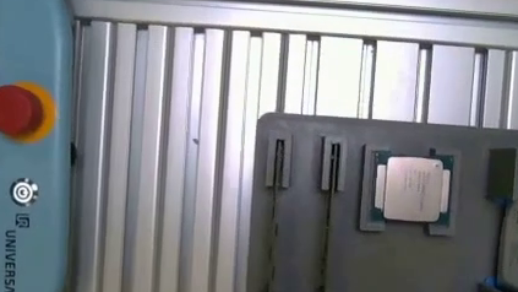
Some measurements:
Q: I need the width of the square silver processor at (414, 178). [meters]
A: 0.039
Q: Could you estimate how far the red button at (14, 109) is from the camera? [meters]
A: 0.277
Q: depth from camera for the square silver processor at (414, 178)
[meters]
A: 0.319
